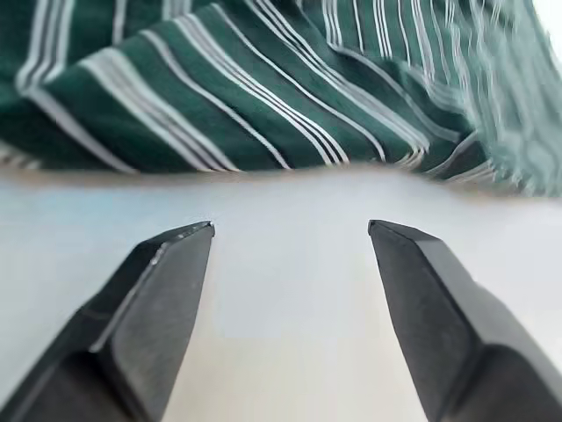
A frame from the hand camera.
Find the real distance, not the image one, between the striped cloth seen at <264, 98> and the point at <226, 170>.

I get 0.039 m.

